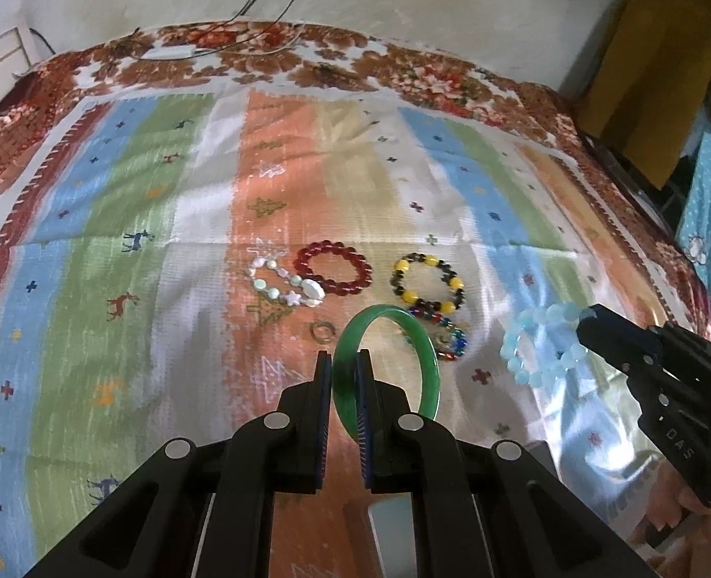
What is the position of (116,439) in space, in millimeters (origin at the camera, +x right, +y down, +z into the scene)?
(-175, 113, 166)

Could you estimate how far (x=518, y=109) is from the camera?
0.824 metres

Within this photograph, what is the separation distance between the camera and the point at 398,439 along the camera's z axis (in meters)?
0.075

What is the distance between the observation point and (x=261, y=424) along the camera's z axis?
0.076m

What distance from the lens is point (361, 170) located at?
430 mm

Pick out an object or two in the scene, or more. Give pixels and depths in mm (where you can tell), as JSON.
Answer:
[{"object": "green bangle", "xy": [427, 362]}, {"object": "bed", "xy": [140, 232], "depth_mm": 278}]

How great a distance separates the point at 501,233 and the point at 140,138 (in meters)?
0.569

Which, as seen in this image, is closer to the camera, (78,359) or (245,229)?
(78,359)

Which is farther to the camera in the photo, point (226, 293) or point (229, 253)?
point (229, 253)

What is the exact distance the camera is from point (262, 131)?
1.426 ft

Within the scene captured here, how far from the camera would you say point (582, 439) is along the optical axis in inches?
10.31

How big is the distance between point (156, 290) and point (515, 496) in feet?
0.970

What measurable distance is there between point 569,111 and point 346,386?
4.317 ft

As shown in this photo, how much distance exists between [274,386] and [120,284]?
177 millimetres

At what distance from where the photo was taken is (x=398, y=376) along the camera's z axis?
268mm

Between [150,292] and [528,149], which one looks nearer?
[150,292]

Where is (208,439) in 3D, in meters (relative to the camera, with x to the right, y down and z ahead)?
(-0.105, 0.109, 0.193)

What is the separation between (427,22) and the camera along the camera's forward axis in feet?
2.396
